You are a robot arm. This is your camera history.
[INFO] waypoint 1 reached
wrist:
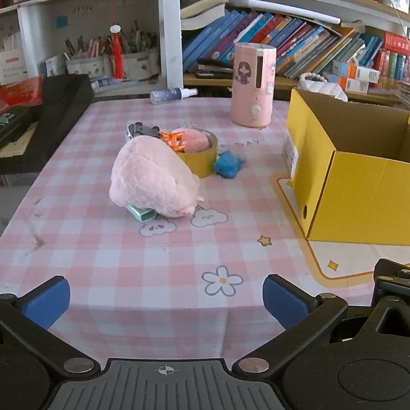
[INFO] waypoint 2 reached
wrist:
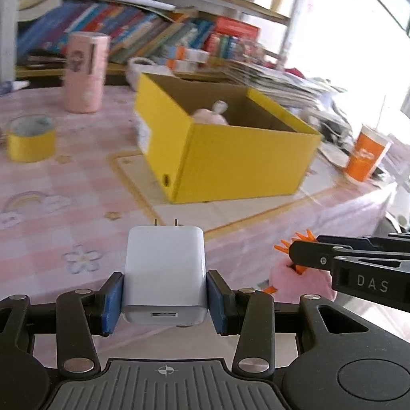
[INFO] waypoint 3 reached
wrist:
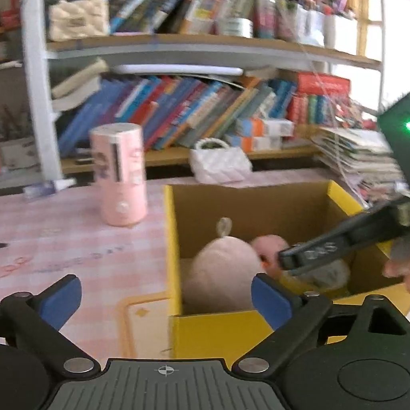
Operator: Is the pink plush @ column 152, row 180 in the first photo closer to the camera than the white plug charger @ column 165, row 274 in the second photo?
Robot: No.
